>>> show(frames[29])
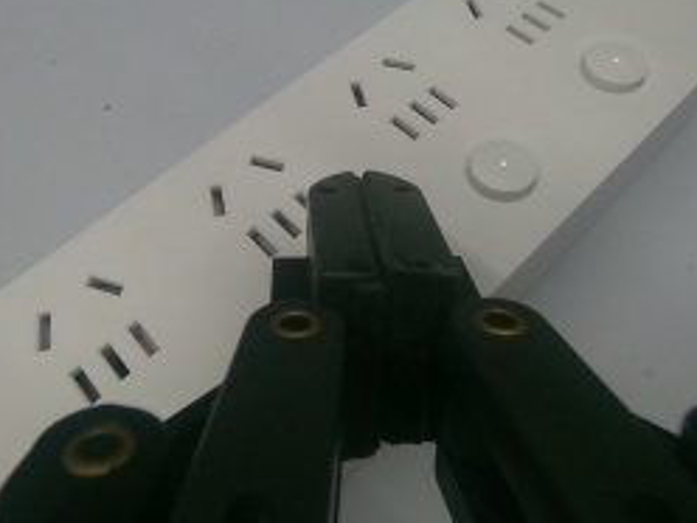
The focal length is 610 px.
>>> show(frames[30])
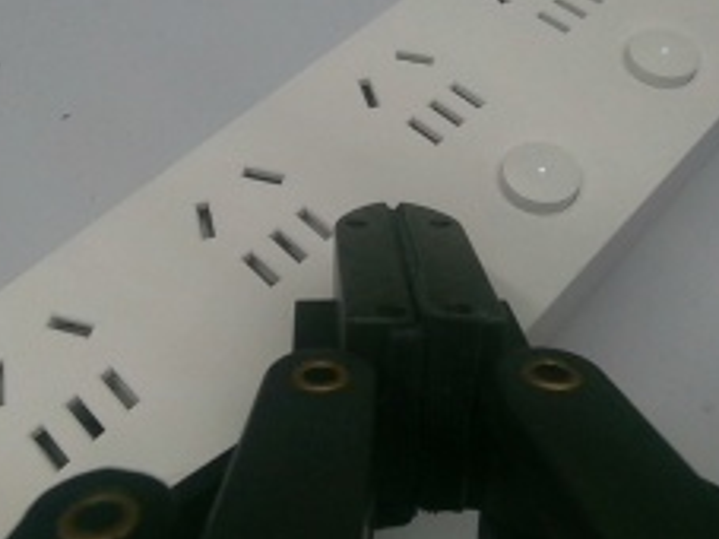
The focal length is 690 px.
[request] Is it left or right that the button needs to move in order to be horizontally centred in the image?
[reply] Left
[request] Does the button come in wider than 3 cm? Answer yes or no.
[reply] No
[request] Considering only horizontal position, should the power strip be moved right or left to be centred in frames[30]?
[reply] Left
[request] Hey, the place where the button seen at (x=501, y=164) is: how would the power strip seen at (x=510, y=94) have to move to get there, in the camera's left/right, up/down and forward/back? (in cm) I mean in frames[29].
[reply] 0.6 cm left, 1.7 cm down and 1.2 cm back
